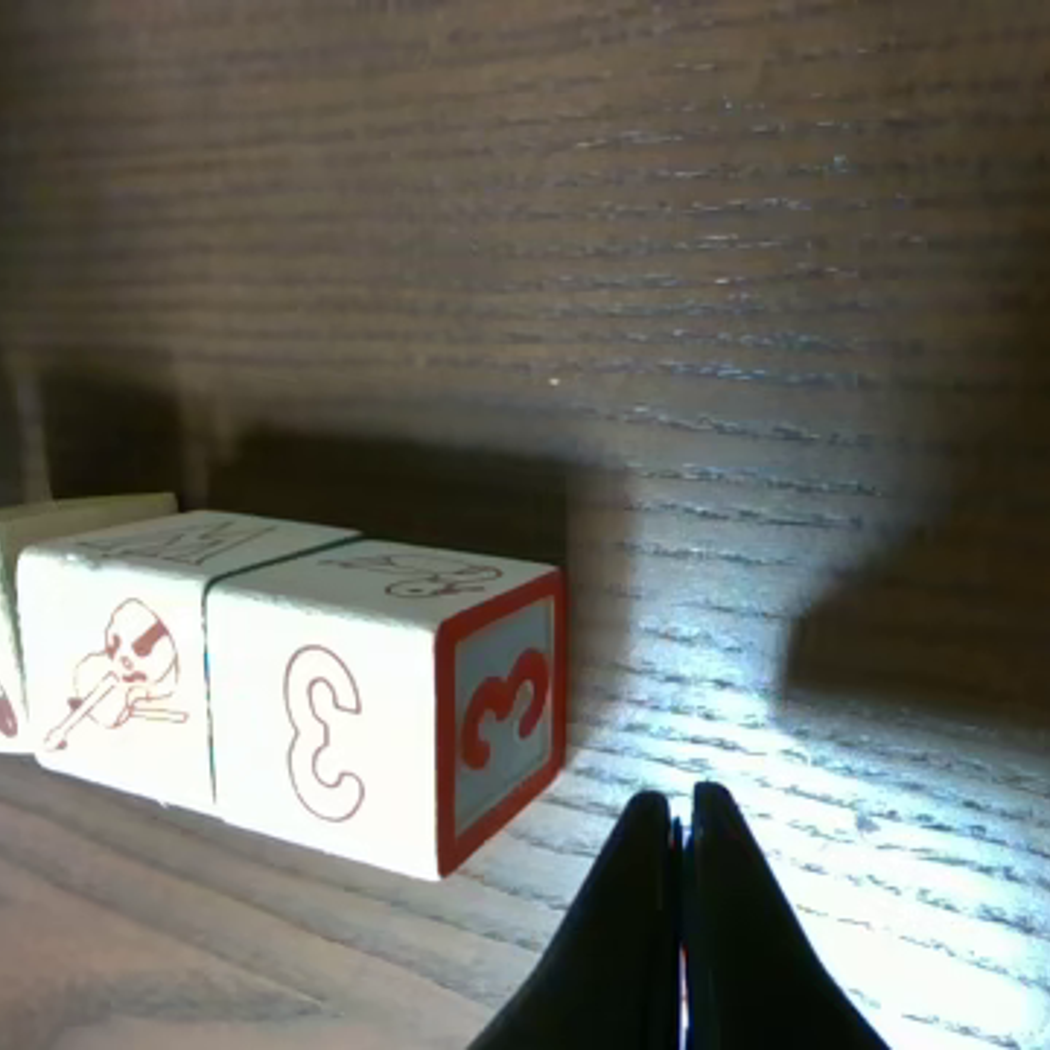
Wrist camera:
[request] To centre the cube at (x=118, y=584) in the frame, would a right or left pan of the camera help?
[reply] left
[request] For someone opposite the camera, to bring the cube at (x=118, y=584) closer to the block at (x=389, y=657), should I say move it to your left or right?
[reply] left
